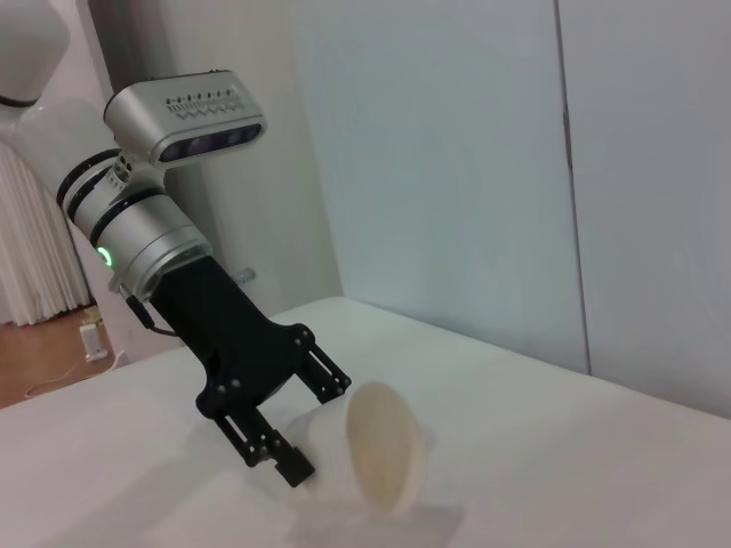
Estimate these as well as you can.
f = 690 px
The point at 327,340: more than 200 cm from the lens or not?
(1) Yes
(2) No
2
Estimate the camera's range to the point at 675,411.
(1) 51.3 cm
(2) 25.7 cm
(3) 12.8 cm
(4) 102.7 cm
1
At what distance from the camera does the point at 335,83 appear?
(1) 41.1 cm
(2) 77.2 cm
(3) 145.3 cm
2
Tell me the distance between the camera and the point at 238,400.
(1) 37.7 cm
(2) 158.0 cm
(3) 77.2 cm
1
If I'm looking through this camera, how far away is the point at 348,276?
(1) 44.1 cm
(2) 88.0 cm
2
Could you estimate how much farther the point at 313,325 is from the camera than the point at 709,38?
(1) 25.0 cm
(2) 15.6 cm
(3) 40.0 cm
(4) 64.2 cm
3
